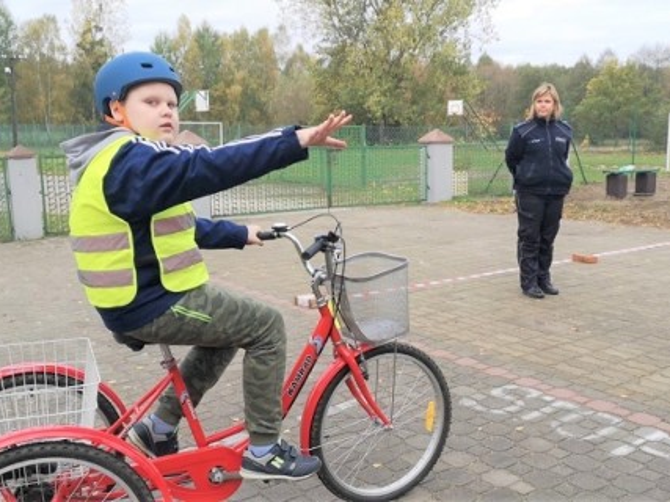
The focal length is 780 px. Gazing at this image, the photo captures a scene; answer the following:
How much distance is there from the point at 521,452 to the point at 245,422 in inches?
60.6

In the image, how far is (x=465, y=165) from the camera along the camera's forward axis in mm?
16837

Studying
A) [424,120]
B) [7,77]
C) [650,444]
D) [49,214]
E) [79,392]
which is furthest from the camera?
[7,77]

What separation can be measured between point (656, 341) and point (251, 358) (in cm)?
383

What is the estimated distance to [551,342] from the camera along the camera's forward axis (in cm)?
564

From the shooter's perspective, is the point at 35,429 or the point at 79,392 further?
the point at 79,392

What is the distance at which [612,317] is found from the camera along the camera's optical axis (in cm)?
629

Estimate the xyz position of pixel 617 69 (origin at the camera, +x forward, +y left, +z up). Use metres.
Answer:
(44.41, -16.42, 10.55)

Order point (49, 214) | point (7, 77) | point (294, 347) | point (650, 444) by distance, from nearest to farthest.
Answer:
point (650, 444), point (294, 347), point (49, 214), point (7, 77)

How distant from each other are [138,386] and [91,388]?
2294mm

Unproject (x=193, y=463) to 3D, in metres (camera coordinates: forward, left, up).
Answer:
(2.96, 0.52, -0.79)

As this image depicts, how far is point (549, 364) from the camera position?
5.14 metres

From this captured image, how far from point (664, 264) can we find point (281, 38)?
62.2 m

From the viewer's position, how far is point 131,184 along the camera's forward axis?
98.1 inches

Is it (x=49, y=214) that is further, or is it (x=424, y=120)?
(x=424, y=120)

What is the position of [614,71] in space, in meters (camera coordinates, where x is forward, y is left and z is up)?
(44.15, -16.13, 10.39)

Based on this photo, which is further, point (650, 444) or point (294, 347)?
point (294, 347)

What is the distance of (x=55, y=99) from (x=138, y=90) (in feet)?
171

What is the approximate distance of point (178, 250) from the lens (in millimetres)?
2734

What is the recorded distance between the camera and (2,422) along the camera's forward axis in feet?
8.60

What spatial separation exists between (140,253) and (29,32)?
56281mm

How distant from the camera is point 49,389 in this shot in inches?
121

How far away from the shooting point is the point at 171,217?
270 centimetres
